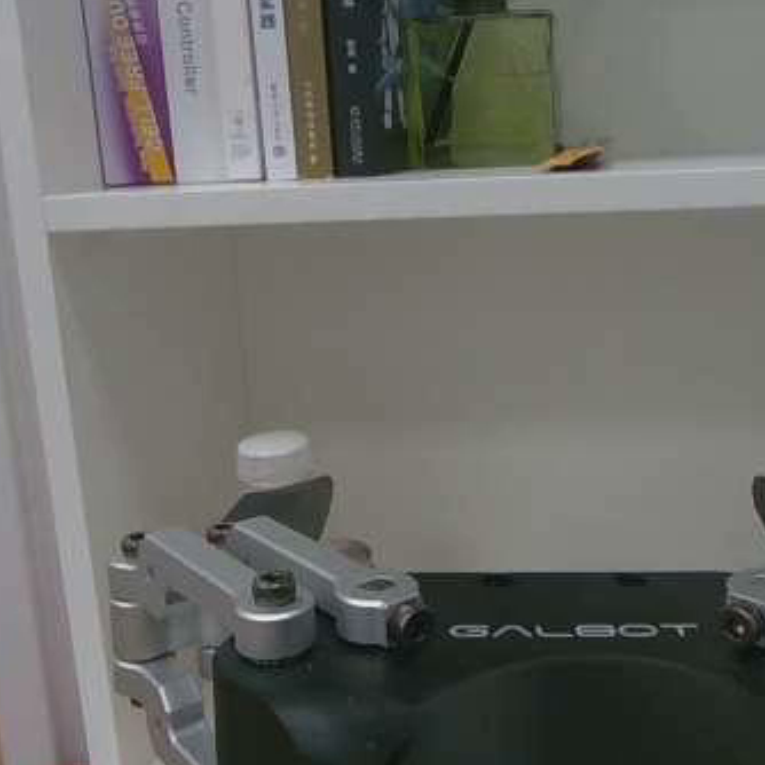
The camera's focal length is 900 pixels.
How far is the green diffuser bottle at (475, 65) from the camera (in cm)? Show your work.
True span ≈ 8.7 cm
Edge pixels: (407, 69), (554, 62)
Apparent span = √((554 - 407)² + (69 - 62)²) = 147 px
Depth = focal length · true span / apparent span = 900 · 8.7 / 147 = 53.3 cm
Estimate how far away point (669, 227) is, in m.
0.659
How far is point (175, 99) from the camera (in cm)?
49.4
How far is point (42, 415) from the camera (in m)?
0.469
